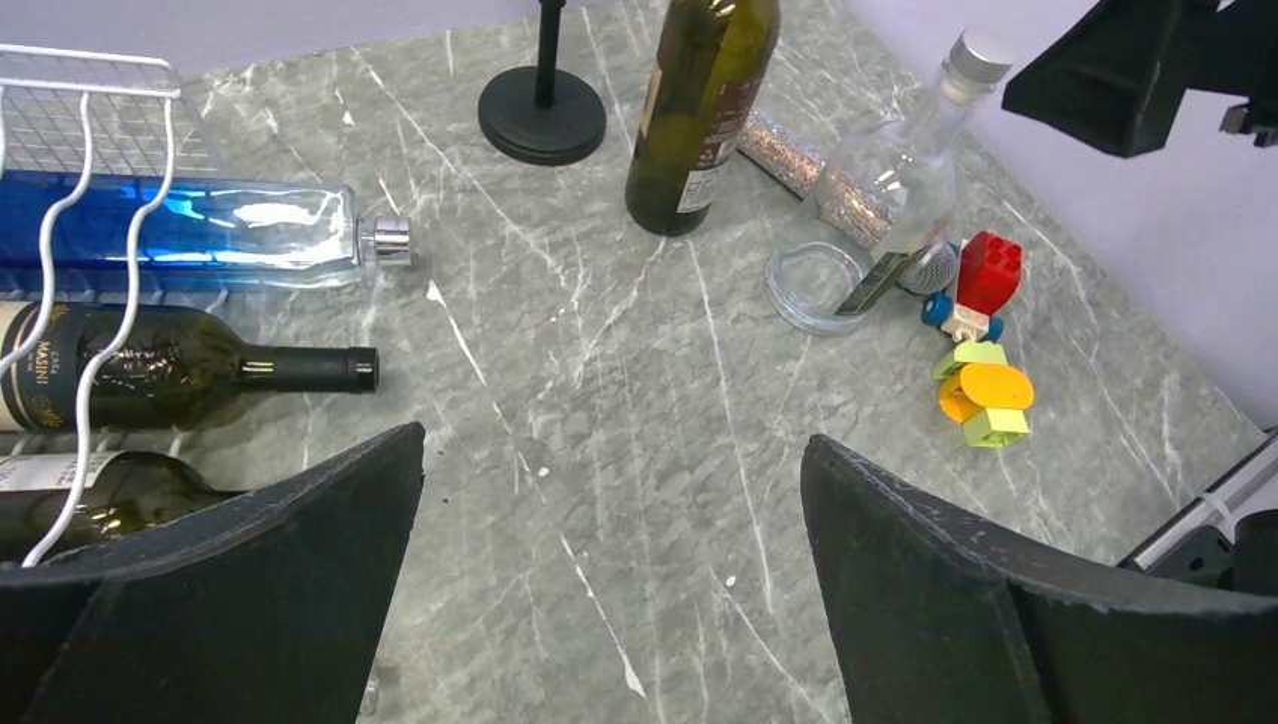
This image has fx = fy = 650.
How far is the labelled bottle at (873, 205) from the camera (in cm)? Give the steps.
Actual span ~ 24.8 cm
Edge pixels: (778, 311), (1010, 55)
Span in the image = sqrt((1010 - 778)**2 + (311 - 55)**2) = 345 px
Depth = focal length * actual span / span in the image = 650 * 24.8 / 345 = 46.7 cm
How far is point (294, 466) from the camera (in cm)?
41.0
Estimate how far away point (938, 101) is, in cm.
38.1
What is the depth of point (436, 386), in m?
0.454
